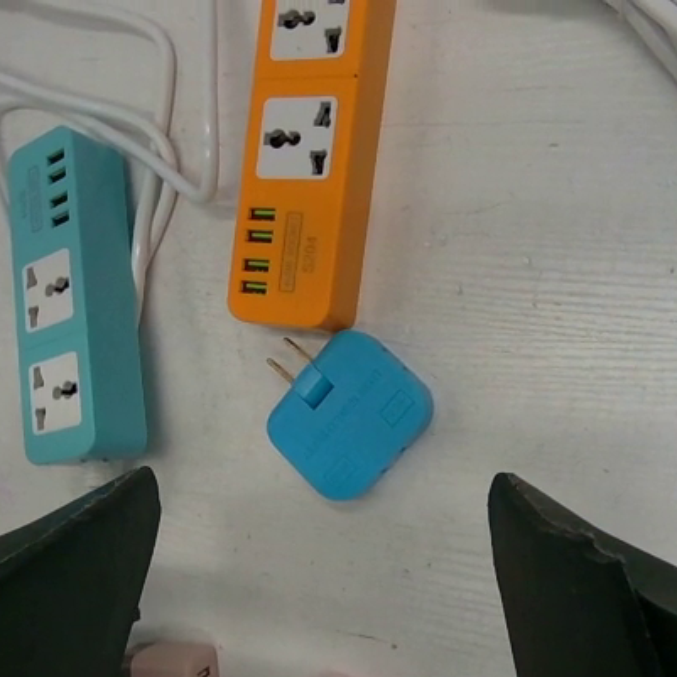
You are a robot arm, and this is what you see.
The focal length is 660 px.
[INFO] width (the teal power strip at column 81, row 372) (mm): 57
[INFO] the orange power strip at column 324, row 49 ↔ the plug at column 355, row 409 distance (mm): 149
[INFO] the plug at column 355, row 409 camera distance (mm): 283
